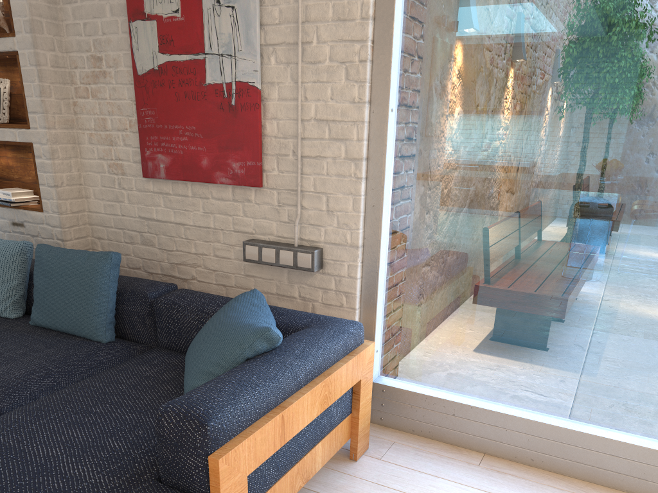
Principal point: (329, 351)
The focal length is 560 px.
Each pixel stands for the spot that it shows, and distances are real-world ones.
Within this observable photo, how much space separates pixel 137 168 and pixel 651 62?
7.77ft

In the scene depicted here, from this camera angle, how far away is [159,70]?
268cm

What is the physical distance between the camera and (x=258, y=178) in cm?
261

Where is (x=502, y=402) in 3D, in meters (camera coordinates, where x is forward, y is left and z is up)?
(2.53, -0.79, -0.24)

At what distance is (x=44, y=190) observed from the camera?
3.11 meters

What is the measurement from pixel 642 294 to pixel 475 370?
736 mm

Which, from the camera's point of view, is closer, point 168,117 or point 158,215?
point 168,117

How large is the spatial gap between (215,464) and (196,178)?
1737 millimetres

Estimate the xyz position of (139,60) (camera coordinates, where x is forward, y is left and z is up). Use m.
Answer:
(2.71, 0.91, 1.41)

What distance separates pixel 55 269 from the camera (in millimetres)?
2651

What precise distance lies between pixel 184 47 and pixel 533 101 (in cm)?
157

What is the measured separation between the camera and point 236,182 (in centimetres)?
267

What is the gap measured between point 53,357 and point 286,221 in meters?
1.20

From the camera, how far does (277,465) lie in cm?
186

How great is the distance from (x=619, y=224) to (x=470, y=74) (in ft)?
2.66

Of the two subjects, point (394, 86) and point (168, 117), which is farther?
point (168, 117)

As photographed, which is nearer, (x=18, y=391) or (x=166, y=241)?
(x=18, y=391)

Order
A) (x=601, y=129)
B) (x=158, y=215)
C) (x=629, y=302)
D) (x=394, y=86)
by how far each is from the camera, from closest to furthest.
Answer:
(x=601, y=129) → (x=629, y=302) → (x=394, y=86) → (x=158, y=215)

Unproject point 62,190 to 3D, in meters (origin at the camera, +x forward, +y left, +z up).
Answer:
(3.10, 1.48, 0.89)

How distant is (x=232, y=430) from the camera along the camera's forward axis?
5.27 feet

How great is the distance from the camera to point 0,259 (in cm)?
285

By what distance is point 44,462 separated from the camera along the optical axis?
1692 millimetres

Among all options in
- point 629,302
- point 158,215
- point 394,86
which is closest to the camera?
point 629,302
